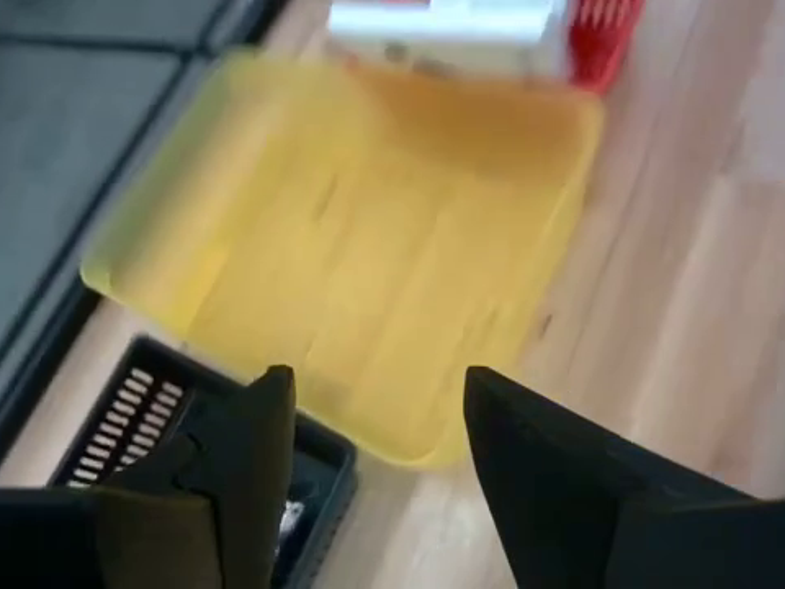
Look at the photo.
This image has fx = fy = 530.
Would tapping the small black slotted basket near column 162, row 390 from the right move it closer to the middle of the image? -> no
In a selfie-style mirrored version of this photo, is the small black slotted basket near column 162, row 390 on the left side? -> no
